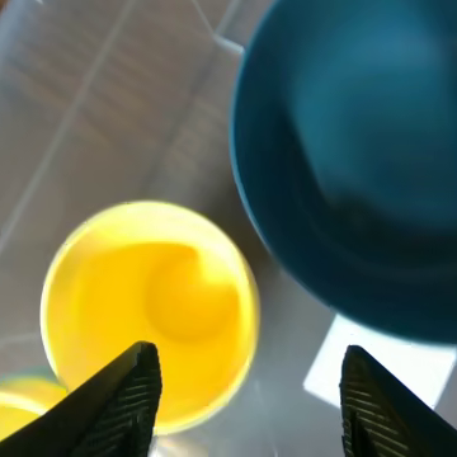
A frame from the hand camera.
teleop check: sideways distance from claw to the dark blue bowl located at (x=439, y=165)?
right: 4.0 in
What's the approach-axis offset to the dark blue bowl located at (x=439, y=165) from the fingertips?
5.5 in
